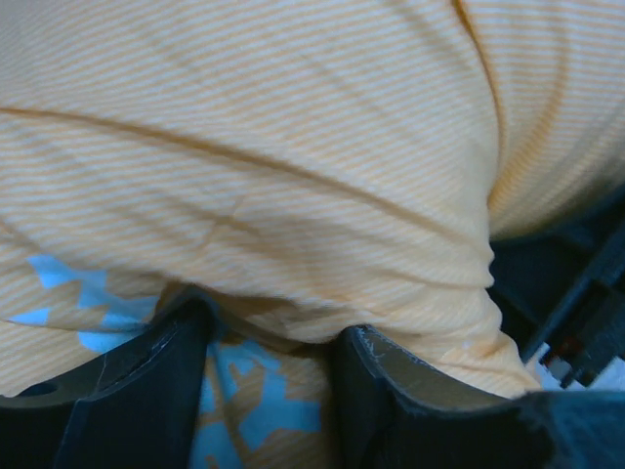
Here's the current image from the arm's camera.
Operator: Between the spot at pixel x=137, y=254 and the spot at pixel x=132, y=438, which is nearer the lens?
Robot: The spot at pixel x=132, y=438.
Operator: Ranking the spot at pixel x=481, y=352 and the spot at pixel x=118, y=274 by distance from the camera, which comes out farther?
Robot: The spot at pixel x=481, y=352.
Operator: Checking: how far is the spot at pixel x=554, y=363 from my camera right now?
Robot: 185 mm.
